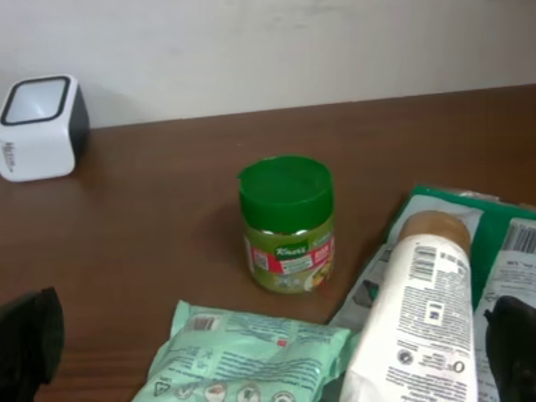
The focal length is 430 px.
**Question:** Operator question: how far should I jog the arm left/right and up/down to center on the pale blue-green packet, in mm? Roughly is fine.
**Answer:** The move is 16 millimeters to the left and 129 millimeters down.

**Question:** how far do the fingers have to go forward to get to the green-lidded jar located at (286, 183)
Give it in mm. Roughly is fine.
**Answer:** Close to 192 millimeters.

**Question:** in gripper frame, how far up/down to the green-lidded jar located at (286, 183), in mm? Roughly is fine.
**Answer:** The up/down offset of the green-lidded jar located at (286, 183) from the tool axis, in the gripper's frame, is 66 millimeters down.

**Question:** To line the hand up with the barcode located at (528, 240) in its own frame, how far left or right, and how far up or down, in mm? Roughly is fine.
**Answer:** The alignment correction needed for the barcode located at (528, 240) in the end effector's frame is 186 millimeters to the right and 105 millimeters down.

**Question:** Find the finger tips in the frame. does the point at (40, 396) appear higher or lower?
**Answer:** In the frame, the point at (40, 396) appears lower than the finger tips.

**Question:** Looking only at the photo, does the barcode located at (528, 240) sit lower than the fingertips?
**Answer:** No.

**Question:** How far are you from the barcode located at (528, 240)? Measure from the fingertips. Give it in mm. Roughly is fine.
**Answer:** Around 280 millimeters, I'd say.

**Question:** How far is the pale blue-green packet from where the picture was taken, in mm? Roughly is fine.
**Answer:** The depth is 242 millimeters.

